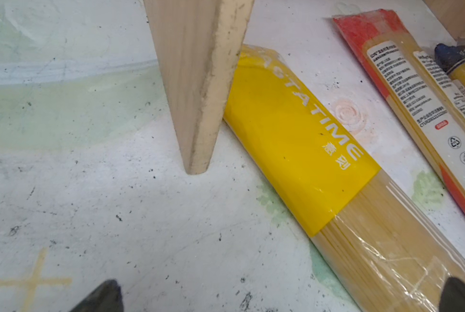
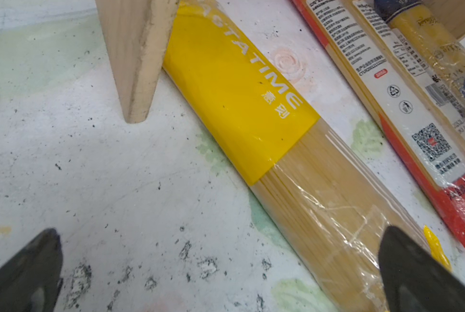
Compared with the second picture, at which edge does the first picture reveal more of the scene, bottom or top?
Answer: top
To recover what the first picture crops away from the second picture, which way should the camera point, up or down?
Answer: down
